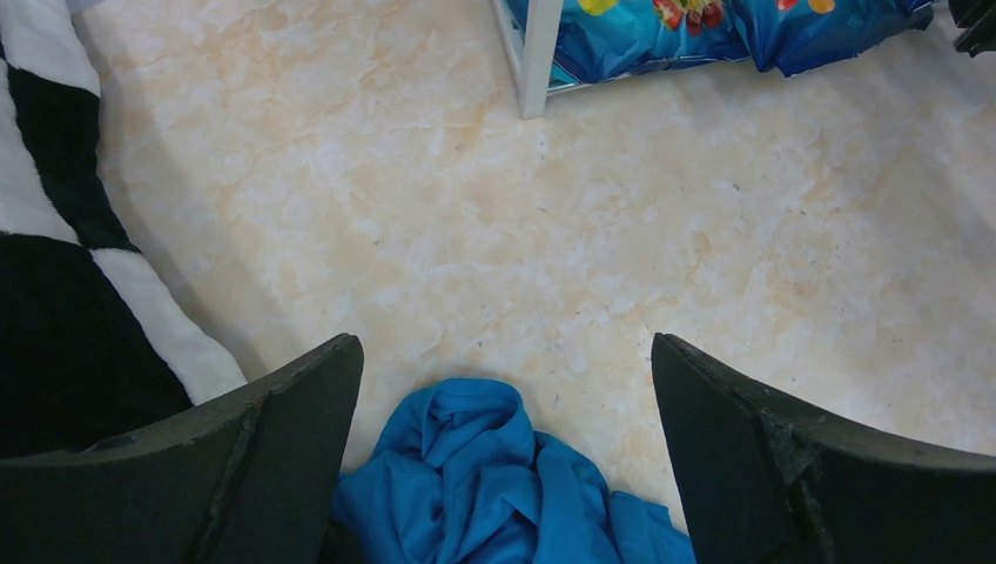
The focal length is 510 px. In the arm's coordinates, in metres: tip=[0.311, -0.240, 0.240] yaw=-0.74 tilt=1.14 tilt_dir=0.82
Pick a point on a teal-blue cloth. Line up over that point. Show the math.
Teal-blue cloth: pixel (471, 492)
Where the gripper would land: (501, 392)
Offset right in the picture ≈ -0.018 m
Offset up in the picture ≈ -0.061 m
Picture right, in the arm's axes = (cos(yaw), sin(yaw)) = (cos(-0.74), sin(-0.74)) = (0.738, -0.674)
Picture up, in the arm's axes = (-sin(yaw), cos(yaw)) = (0.674, 0.738)
Move = offset right × picture right + offset up × picture up = -0.018 × (0.738, -0.674) + (-0.061) × (0.674, 0.738) = (-0.054, -0.033) m
Target = tip + move = (0.311, -0.240) + (-0.054, -0.033) = (0.257, -0.273) m
Distance to move = √((-0.054)² + (-0.033)²) = 0.063 m
Lined up before the move (within 0.02 m)? 0.063 ≥ 0.02, so no
